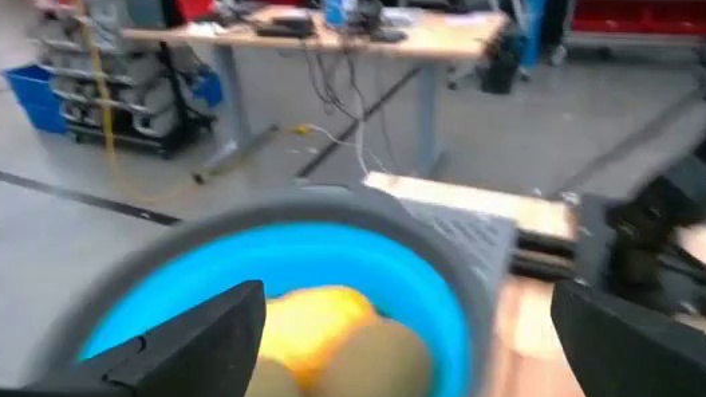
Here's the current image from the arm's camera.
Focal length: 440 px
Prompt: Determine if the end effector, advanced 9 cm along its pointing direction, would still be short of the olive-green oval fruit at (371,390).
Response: no

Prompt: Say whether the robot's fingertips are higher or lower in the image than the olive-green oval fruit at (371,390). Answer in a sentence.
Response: The robot's fingertips are higher in the image.

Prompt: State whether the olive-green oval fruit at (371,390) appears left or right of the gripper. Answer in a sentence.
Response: Measured against the claw, the olive-green oval fruit at (371,390) lies left.

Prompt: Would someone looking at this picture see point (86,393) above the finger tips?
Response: No.

